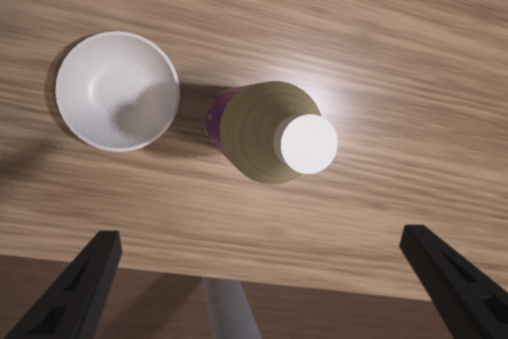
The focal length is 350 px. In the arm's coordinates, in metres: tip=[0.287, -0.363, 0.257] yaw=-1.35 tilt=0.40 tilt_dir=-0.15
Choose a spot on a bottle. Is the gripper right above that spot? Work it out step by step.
Bottle: at (258, 126)
Going straight down, the gripper lands at: (194, 136)
Gap right in the picture ≈ 0.026 m
Gap up in the picture ≈ 0.022 m
Picture right, in the arm's axes = (cos(yaw), sin(yaw)) = (cos(-1.35), sin(-1.35)) = (0.219, -0.976)
Picture up, in the arm's axes = (-sin(yaw), cos(yaw)) = (0.976, 0.219)
Move = gap right * picture right + gap up * picture up = 0.026 * (0.219, -0.976) + 0.022 * (0.976, 0.219) = (0.027, -0.021) m
New position = tip + move = (0.287, -0.363) + (0.027, -0.021) = (0.314, -0.384) m
Length of the move = sqrt(0.027^2 + (-0.021)^2) = 0.034 m
Lined up (within 0.02 m)? 0.034 >= 0.02, so no
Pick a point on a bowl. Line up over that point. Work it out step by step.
Bowl: at (117, 91)
Going straight down, the gripper lands at: (194, 136)
Gap right in the picture ≈ -0.075 m
Gap up in the picture ≈ 0.046 m
Picture right, in the arm's axes = (cos(yaw), sin(yaw)) = (cos(-1.35), sin(-1.35)) = (0.219, -0.976)
Picture up, in the arm's axes = (-sin(yaw), cos(yaw)) = (0.976, 0.219)
Move = gap right * picture right + gap up * picture up = -0.075 * (0.219, -0.976) + 0.046 * (0.976, 0.219) = (0.028, 0.083) m
New position = tip + move = (0.287, -0.363) + (0.028, 0.083) = (0.315, -0.280) m
Length of the move = sqrt(0.028^2 + 0.083^2) = 0.088 m
Lined up before moving (within 0.02 m)? 0.088 >= 0.02, so no
